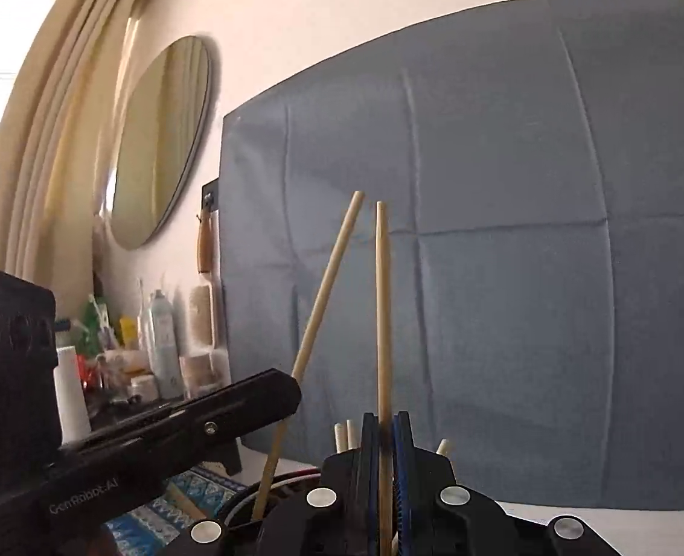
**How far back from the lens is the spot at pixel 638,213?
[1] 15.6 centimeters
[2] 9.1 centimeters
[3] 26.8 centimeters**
3

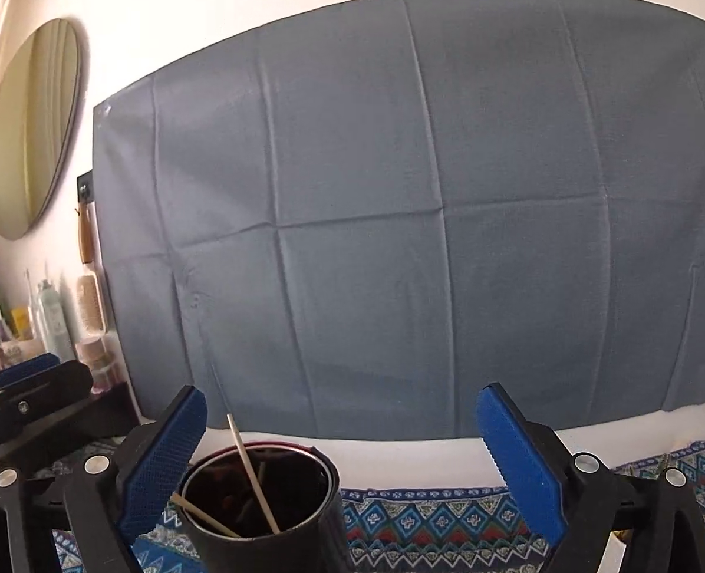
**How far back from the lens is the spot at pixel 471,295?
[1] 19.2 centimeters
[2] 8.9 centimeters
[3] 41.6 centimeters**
3

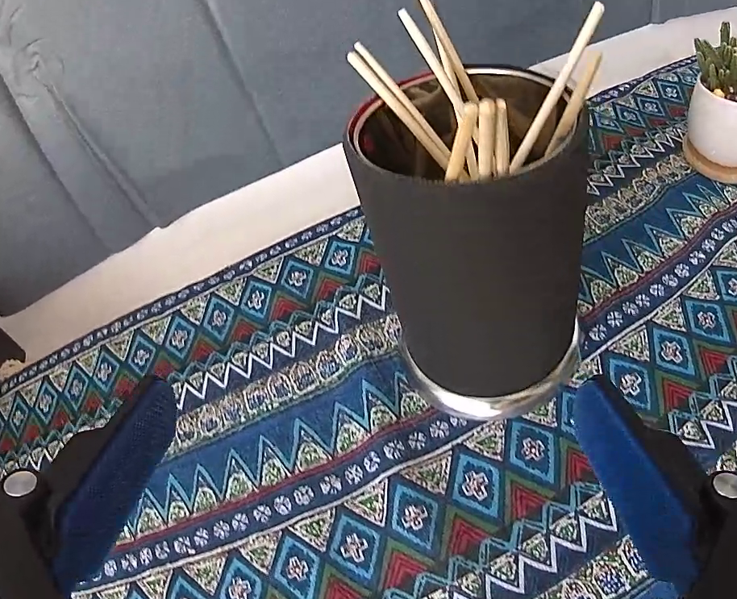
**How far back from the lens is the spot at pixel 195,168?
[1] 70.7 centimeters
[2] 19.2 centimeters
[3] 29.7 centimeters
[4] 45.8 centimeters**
4

